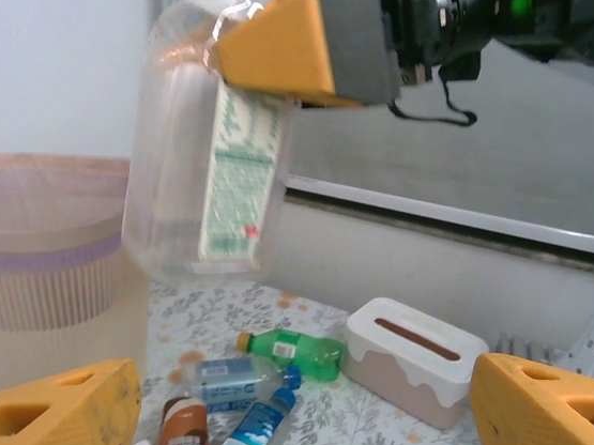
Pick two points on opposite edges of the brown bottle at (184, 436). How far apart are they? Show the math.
Actual size ~ 5.2 cm
Edge pixels: (160, 436), (208, 436)
Apparent size = 208 - 160 = 48 px
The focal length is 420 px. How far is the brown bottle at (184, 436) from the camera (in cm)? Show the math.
Distance from the camera = focal length * actual size / apparent size = 420 * 5.2 / 48 = 45.5 cm
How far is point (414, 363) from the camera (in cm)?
55.6
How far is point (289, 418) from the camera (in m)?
0.560
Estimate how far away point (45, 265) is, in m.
0.353
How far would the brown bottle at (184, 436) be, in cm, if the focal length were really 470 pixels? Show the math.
Distance from the camera = focal length * actual size / apparent size = 470 * 5.2 / 48 = 50.9 cm
